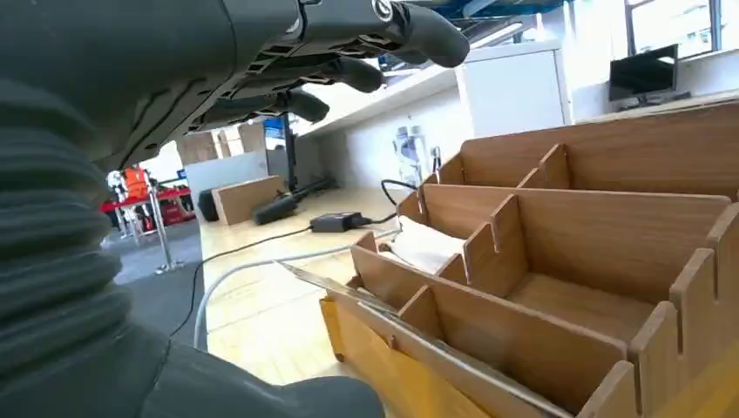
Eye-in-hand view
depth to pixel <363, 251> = 27 centimetres
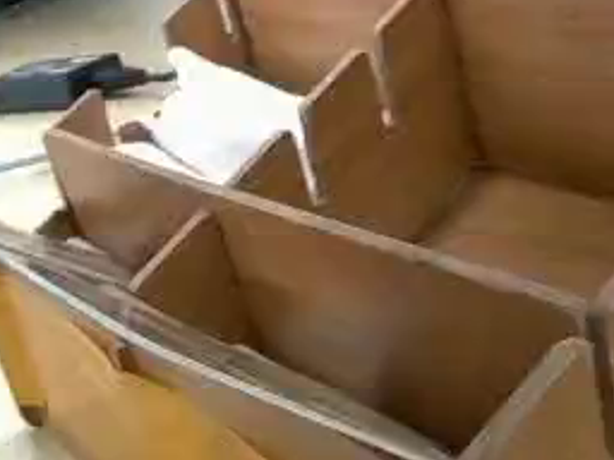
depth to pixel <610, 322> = 14 centimetres
